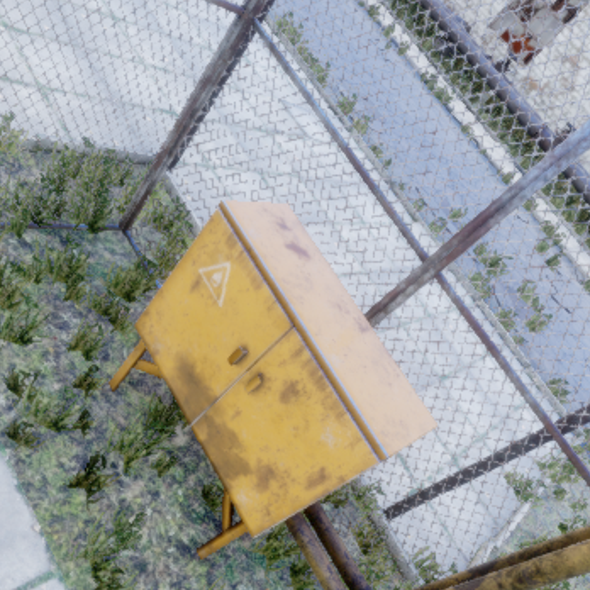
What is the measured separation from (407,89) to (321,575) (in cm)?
1721

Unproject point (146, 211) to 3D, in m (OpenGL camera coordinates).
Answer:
(-1.56, 0.84, -5.76)

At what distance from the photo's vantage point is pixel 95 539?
342 cm

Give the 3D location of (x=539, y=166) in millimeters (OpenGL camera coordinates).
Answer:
(1369, 692, -3227)

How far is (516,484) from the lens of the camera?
7.31 metres

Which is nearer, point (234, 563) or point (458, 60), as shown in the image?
point (234, 563)

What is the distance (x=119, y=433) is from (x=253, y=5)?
136 inches

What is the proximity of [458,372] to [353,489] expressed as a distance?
3.74 meters

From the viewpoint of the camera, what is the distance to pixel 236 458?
3470 mm

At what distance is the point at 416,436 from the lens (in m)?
3.03

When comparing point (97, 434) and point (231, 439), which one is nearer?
point (231, 439)

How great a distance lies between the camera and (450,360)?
28.1 ft

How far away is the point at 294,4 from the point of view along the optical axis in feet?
51.5

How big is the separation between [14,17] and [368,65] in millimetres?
11689

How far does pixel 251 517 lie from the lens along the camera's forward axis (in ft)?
11.3

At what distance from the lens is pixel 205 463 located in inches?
178

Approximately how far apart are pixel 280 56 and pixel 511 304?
30.2 feet

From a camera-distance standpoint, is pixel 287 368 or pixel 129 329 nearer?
pixel 287 368

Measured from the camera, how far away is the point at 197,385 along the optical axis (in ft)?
11.9

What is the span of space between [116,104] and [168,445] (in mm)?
4765

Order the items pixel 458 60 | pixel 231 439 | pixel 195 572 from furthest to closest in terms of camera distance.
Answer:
pixel 458 60 → pixel 195 572 → pixel 231 439

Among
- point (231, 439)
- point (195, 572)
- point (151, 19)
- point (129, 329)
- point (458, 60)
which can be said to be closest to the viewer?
point (231, 439)

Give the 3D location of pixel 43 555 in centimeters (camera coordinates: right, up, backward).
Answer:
(-165, -171, -330)
